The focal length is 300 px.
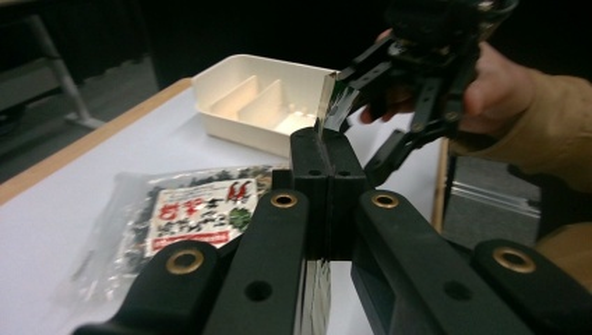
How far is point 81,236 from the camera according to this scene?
1.141 feet

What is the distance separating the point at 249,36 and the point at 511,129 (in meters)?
1.084

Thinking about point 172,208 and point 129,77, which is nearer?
point 172,208

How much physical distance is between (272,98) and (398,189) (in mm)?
259

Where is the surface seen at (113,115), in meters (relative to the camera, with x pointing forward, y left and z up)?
(1.784, 1.079, 0.313)

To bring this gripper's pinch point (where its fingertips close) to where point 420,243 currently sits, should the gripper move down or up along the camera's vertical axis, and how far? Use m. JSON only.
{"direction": "down", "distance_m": 0.020}

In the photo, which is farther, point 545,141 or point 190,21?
point 190,21

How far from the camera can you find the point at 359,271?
8.5 cm

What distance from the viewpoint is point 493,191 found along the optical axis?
4.389 ft

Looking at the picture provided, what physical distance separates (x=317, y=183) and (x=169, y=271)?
0.152 ft

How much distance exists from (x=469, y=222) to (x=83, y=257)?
129.2cm

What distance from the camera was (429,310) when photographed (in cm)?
4.8

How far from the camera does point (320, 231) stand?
0.093 m

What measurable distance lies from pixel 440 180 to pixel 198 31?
3.990 feet

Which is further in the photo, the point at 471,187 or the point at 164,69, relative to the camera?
the point at 164,69

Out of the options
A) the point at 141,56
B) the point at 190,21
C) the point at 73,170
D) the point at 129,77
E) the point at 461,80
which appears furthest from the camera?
the point at 141,56

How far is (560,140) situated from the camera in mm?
282

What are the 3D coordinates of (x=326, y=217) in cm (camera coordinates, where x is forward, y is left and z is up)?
(9.2, -0.9, -1.5)

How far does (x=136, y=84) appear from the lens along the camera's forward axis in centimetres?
212.3

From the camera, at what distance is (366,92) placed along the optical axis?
0.240 meters

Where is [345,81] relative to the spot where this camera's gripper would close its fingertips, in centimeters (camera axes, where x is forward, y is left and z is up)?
(13.9, -3.6, 6.5)

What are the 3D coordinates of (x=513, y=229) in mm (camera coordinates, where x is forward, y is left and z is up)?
(1185, -856, -243)

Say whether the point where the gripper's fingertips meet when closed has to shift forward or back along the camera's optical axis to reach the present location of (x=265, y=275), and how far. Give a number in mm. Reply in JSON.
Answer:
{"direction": "back", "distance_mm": 53}

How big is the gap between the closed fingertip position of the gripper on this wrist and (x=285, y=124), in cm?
42.6

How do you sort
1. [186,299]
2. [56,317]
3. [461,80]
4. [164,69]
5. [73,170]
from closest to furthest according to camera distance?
[186,299], [461,80], [56,317], [73,170], [164,69]

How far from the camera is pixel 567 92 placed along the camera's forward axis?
275mm

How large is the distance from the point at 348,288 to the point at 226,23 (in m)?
1.179
